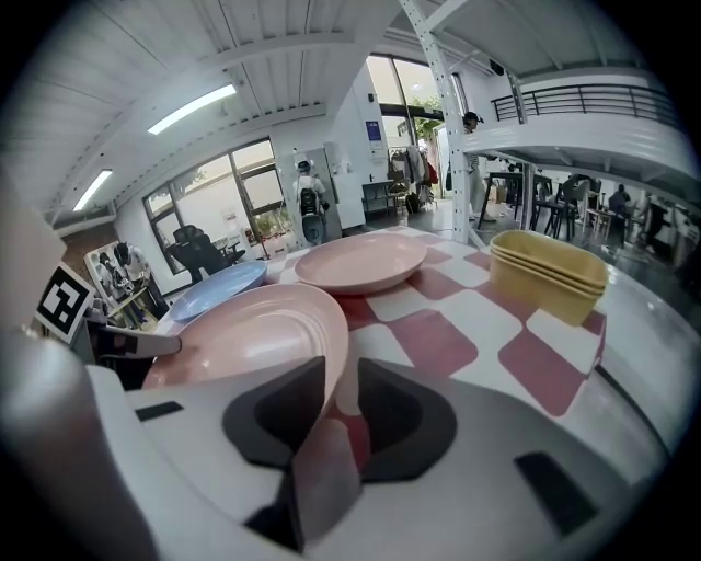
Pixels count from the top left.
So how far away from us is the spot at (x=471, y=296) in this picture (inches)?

7.2 in

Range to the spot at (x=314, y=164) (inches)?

101.4 in

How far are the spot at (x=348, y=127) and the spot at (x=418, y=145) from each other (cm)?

211.6 cm

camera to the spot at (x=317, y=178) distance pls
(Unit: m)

2.678 m

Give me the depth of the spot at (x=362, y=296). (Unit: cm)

23.7 cm

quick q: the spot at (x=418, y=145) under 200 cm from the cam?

no

